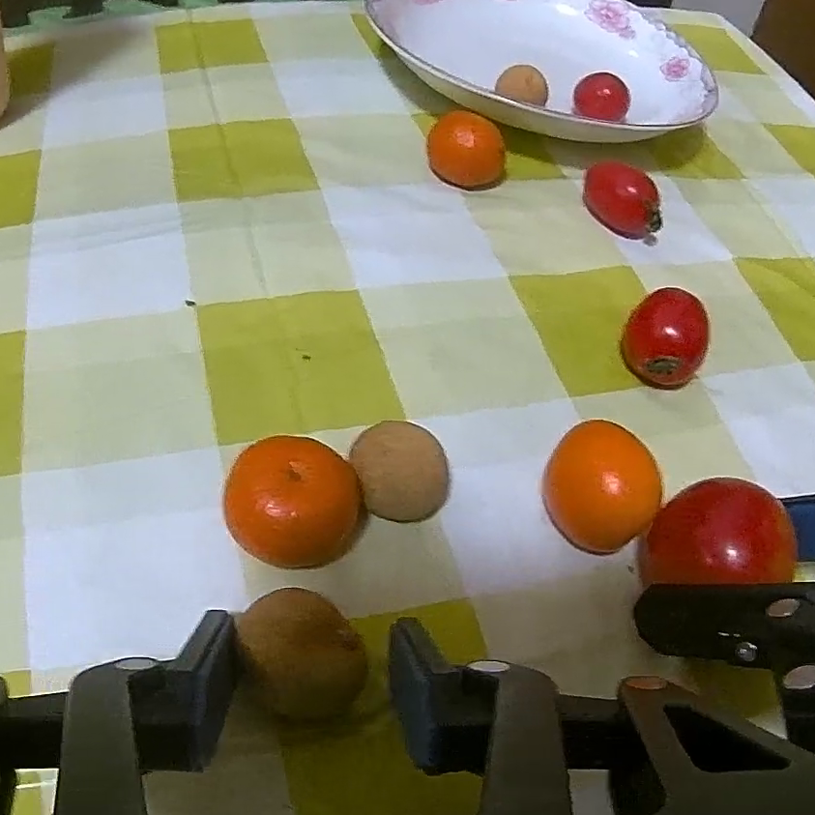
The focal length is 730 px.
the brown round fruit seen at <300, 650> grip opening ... 2.3 cm
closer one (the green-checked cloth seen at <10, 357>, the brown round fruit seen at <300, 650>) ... the brown round fruit
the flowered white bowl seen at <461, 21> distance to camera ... 34.3 cm
